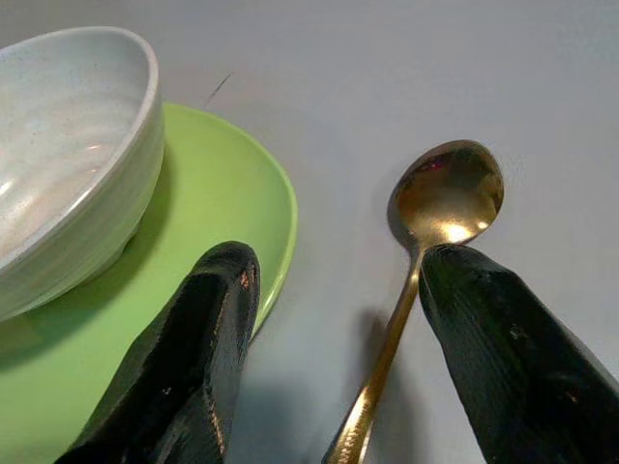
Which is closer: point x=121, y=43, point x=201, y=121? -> Should be point x=121, y=43.
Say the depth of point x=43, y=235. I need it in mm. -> Close to 101 mm.
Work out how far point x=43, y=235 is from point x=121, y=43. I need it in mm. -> I get 94 mm.
